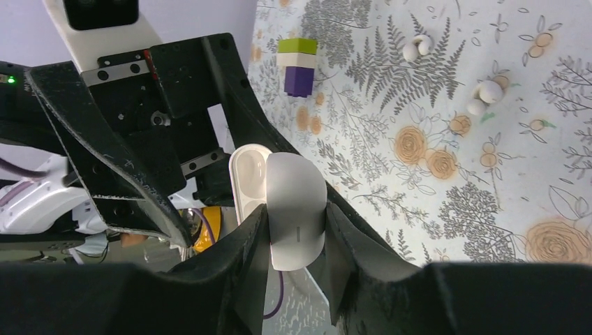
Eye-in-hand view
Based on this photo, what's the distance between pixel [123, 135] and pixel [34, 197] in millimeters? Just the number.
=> 263
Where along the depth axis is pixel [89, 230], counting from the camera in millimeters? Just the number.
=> 472
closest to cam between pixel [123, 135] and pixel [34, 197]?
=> pixel [123, 135]
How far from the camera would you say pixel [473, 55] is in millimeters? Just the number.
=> 248
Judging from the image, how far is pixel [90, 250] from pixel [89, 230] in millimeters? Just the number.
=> 325
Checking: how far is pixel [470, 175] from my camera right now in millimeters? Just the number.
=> 258
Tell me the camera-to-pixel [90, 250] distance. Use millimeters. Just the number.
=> 726
